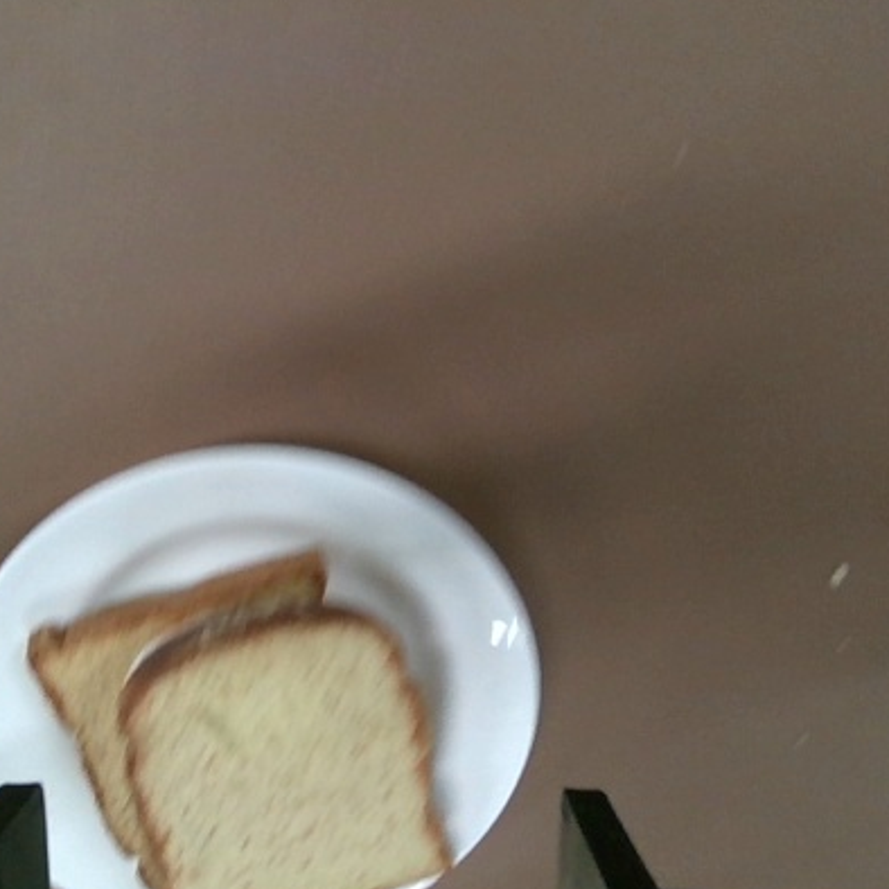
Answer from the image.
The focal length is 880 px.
Operator: how far left or right do the fingers have to go to be in line with the slice near (280, 743)
(in m)
Robot: Left by 0.018 m.
Operator: How far to the left or right of where the gripper is pointing is the white plate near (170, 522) in m?
Robot: Left by 0.060 m.
Operator: Find the distance between the white plate and the camera. (in m)
Robot: About 0.318 m.
